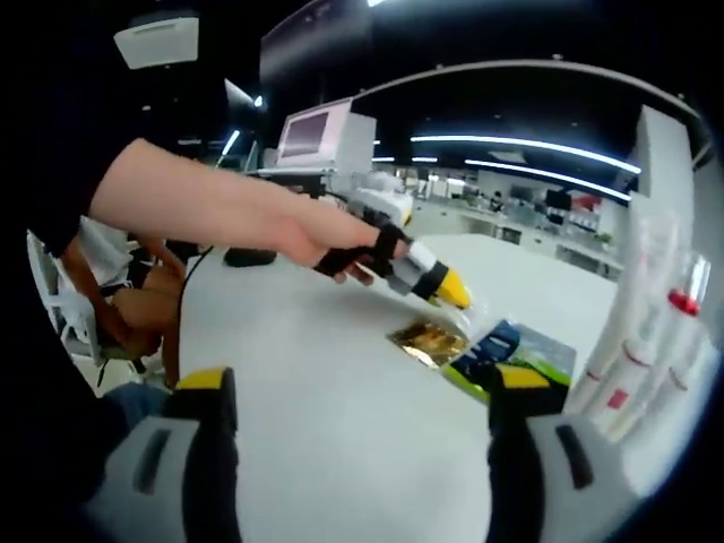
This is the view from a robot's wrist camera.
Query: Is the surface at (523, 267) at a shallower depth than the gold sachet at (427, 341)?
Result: No
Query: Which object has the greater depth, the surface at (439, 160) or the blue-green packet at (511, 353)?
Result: The surface at (439, 160)
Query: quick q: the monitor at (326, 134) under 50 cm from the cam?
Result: No
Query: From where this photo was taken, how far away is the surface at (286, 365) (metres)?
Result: 0.181 m
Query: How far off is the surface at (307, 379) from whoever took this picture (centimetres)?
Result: 17.0 cm
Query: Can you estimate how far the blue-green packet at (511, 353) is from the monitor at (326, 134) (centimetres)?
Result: 71.5 cm
